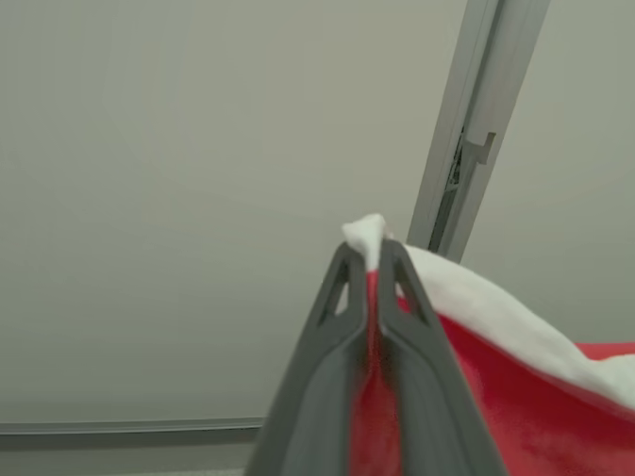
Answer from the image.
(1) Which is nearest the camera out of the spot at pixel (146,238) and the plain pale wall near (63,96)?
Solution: the plain pale wall near (63,96)
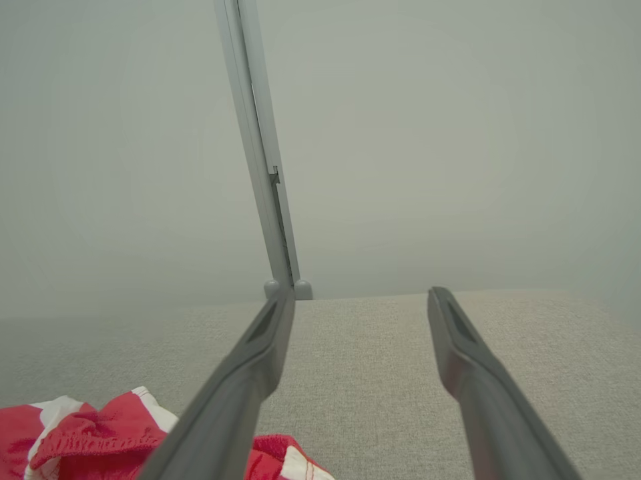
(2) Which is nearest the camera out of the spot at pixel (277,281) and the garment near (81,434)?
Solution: the garment near (81,434)
